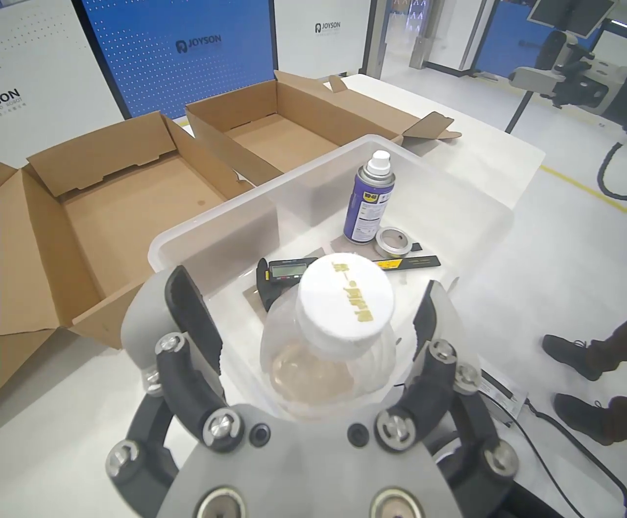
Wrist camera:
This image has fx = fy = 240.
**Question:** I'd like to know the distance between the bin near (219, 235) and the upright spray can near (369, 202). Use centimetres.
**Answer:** around 16.3 centimetres

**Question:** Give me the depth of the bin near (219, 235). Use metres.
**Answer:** around 0.219 metres

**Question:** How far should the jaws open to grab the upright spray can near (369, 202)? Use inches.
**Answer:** around 1.6 inches

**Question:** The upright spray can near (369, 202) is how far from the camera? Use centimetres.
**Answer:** around 26.1 centimetres

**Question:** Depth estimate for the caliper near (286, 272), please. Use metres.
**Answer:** around 0.267 metres

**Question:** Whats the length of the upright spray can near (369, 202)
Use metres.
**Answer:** around 0.116 metres

